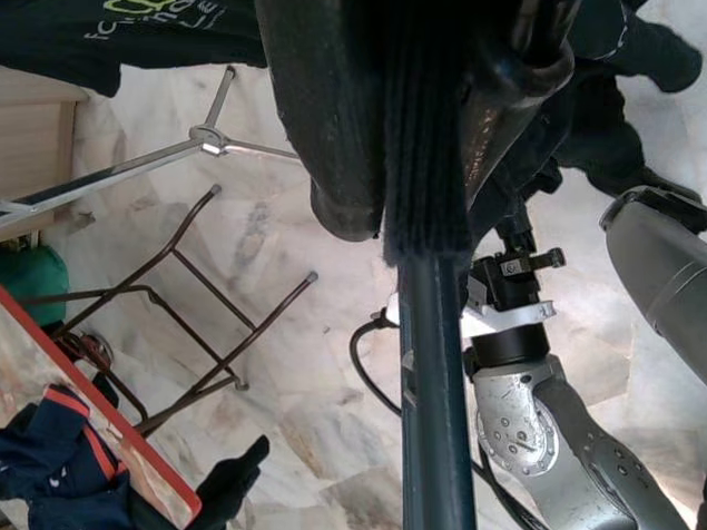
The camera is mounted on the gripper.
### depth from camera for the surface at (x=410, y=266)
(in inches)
About 2.5 in.

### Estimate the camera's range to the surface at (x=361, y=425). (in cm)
About 144.1 cm.

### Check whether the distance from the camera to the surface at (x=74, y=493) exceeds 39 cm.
Yes.

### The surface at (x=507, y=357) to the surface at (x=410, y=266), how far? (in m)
About 0.282 m.

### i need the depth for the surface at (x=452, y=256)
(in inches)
About 2.5 in.

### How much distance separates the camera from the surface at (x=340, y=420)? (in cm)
About 148.0 cm.

